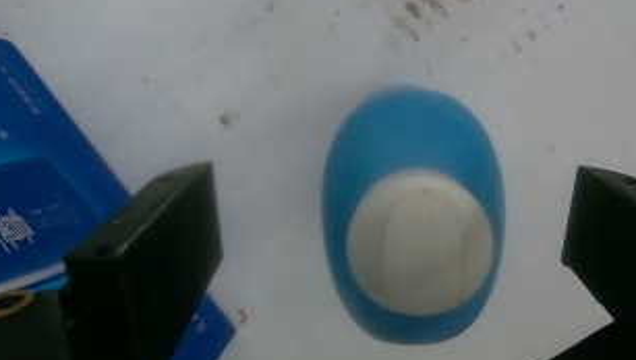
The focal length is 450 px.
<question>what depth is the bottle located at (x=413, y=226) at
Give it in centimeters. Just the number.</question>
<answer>9.5</answer>
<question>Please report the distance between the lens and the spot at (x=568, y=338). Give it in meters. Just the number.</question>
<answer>0.290</answer>
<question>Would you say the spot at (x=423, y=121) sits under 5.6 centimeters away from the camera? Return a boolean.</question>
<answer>false</answer>
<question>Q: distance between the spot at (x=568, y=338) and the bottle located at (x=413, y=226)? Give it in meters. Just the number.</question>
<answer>0.263</answer>
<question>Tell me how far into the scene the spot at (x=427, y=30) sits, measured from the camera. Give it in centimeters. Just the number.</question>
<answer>26.7</answer>
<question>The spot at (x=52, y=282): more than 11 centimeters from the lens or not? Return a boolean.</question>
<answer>true</answer>
